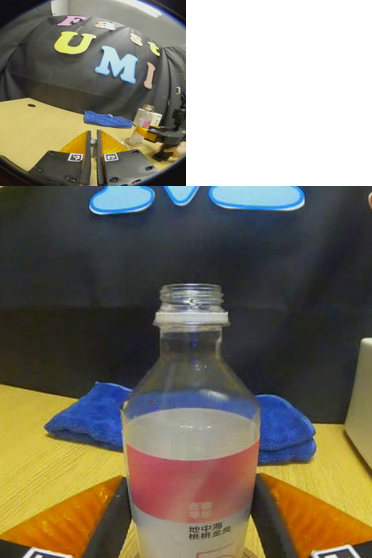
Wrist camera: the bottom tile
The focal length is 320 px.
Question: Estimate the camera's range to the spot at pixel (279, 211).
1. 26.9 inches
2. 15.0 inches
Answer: 2

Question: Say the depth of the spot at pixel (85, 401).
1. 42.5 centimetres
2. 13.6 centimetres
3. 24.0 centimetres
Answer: 1

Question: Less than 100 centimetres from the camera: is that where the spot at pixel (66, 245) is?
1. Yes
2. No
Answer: 1

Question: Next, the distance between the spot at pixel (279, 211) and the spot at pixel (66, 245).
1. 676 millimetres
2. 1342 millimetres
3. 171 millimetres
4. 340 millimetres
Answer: 4

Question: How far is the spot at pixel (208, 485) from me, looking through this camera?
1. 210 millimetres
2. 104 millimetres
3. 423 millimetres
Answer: 2

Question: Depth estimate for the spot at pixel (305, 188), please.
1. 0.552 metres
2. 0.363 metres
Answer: 2

